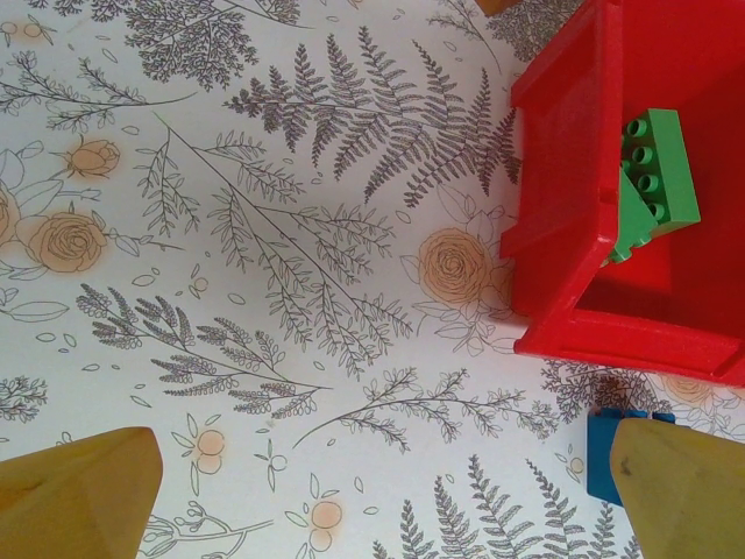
If you rotated this photo by 180 degrees, would the square green plastic brick at column 653, row 148 be the lower of the two, compared with the blue lego at column 601, row 424?
Yes
Are both of these false from the camera's view: 'the blue lego at column 601, row 424 is left of the gripper' and 'the gripper is right of the blue lego at column 601, row 424'?
Yes
